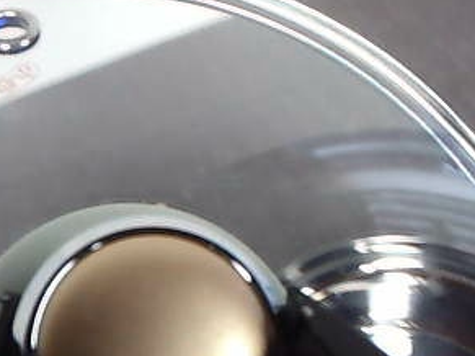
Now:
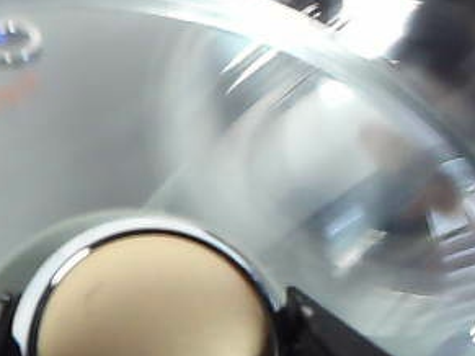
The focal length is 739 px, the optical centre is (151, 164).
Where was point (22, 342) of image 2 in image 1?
moved
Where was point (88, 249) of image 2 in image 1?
moved
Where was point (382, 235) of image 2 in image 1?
out of view
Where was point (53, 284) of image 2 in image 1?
moved
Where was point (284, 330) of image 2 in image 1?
on the gripper
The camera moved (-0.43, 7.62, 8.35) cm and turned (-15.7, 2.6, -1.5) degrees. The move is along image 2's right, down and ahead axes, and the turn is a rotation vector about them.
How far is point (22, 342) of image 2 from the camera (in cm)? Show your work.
Match in image 1: it moved, so can't triangulate
Depth by eye ≈ 11.3 cm
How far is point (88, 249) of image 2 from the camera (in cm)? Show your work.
Match in image 1: it moved, so can't triangulate
Depth by eye ≈ 11.5 cm
